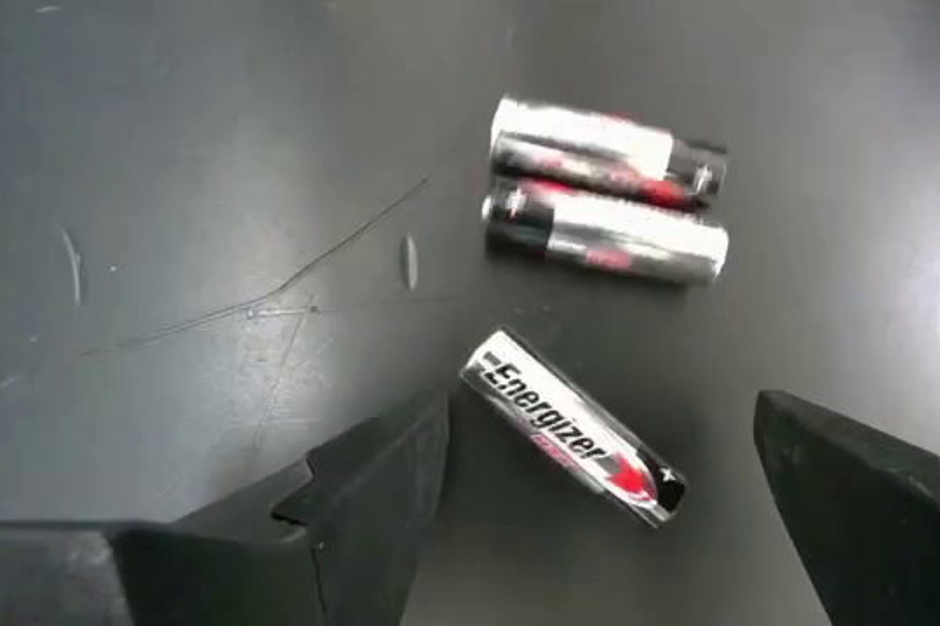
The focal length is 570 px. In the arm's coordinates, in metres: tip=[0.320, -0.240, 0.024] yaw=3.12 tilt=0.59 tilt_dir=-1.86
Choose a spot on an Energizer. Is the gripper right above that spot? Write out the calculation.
Energizer: at (571, 432)
Spot straight below the gripper: (598, 418)
Error right in the picture: about -0.005 m
Error up in the picture: about -0.003 m
Picture right, in the arm's axes = (cos(yaw), sin(yaw)) = (cos(3.12), sin(3.12)) = (-1.000, 0.022)
Picture up, in the arm's axes = (-sin(yaw), cos(yaw)) = (-0.022, -1.000)
Move = error right * picture right + error up * picture up = -0.005 * (-1.000, 0.022) + (-0.003) * (-0.022, -1.000) = (0.005, 0.003) m
Target = tip + move = (0.320, -0.240) + (0.005, 0.003) = (0.325, -0.237) m
Distance to move = sqrt(0.005^2 + 0.003^2) = 0.006 m
Lined up (within 0.02 m)? 0.006 < 0.02, so yes
